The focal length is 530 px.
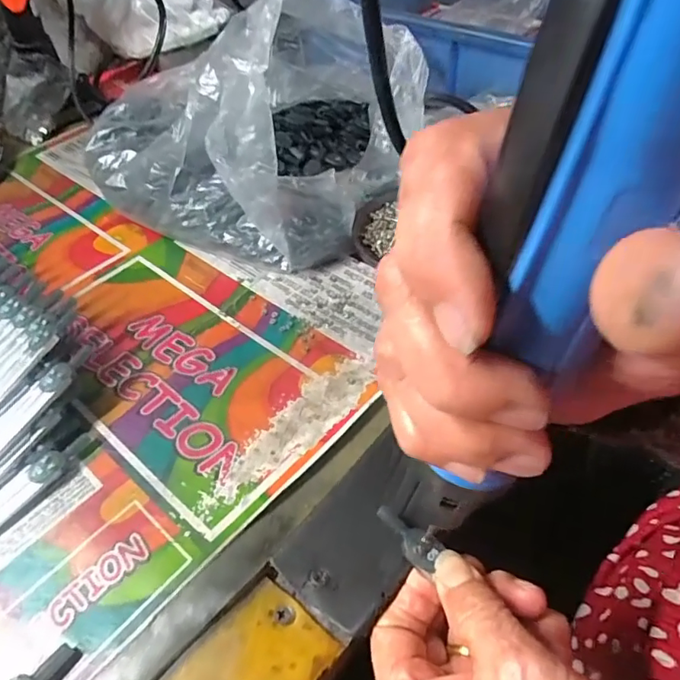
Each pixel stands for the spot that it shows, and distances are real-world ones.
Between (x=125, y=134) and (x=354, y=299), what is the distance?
25.9 cm

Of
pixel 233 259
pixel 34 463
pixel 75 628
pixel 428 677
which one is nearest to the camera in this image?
pixel 428 677

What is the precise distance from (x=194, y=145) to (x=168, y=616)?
323 millimetres

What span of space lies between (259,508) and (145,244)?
0.253 metres

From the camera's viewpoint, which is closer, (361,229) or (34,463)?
(34,463)

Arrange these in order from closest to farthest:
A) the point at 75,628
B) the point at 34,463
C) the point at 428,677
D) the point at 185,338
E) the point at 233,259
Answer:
the point at 428,677, the point at 75,628, the point at 34,463, the point at 185,338, the point at 233,259

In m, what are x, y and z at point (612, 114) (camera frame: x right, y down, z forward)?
(0.042, -0.035, 0.084)

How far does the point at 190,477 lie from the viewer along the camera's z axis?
10.58 inches

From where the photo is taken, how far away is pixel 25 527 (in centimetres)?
25.2

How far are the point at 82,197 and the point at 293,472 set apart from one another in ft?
1.126

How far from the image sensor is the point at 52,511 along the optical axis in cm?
25.8

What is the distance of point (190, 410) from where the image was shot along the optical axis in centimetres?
29.9

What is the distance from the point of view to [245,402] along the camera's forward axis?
0.303m

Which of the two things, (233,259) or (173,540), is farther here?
(233,259)

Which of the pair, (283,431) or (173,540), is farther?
(283,431)

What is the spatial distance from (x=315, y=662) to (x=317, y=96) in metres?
0.460

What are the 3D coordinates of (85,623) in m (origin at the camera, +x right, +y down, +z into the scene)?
(-0.109, 0.121, 0.220)

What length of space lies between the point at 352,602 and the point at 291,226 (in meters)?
0.235

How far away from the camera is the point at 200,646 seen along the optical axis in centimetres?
21.8

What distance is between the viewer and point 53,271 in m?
0.389

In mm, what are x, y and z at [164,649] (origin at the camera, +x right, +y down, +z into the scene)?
(-72, 127, 213)

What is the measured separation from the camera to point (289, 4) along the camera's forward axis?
39.0 centimetres

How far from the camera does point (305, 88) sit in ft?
1.601
